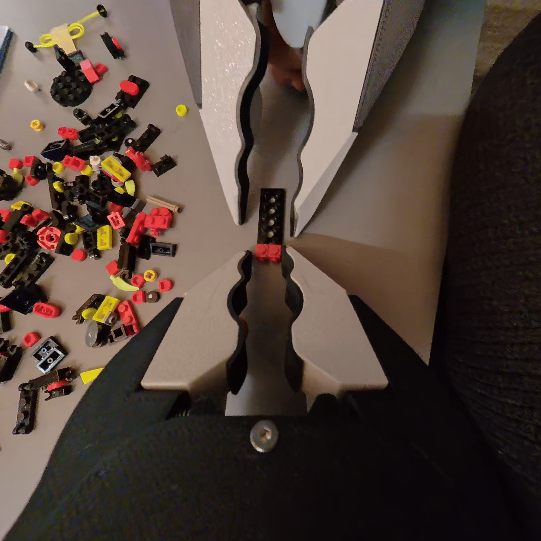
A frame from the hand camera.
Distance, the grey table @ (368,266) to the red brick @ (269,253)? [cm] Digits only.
6

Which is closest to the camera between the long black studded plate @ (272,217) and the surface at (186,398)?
surface at (186,398)

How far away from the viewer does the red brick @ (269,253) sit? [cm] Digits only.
15

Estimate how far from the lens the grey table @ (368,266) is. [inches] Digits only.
6

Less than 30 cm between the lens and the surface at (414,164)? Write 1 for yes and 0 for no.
1

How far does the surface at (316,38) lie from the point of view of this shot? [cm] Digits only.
9

